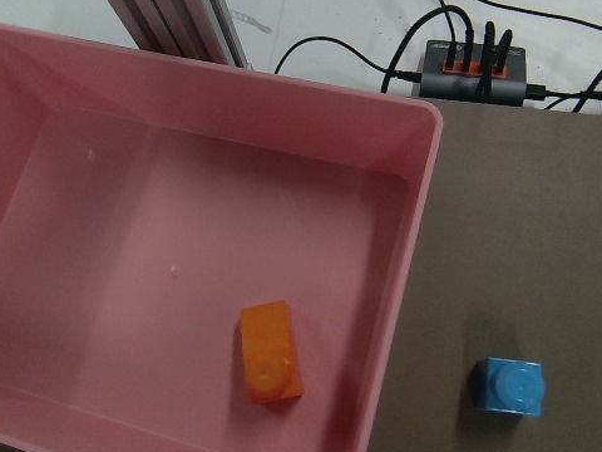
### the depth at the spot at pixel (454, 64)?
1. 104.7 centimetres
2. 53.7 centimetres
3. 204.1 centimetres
2

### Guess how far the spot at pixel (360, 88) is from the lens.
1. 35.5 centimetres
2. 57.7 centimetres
2

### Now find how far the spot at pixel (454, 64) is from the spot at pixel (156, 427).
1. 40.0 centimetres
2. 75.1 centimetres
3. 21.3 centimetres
1

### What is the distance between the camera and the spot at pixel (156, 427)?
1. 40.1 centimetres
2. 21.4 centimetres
1

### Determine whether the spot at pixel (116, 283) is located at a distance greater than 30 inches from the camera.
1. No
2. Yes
1

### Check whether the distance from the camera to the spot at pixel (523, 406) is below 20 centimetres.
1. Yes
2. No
2

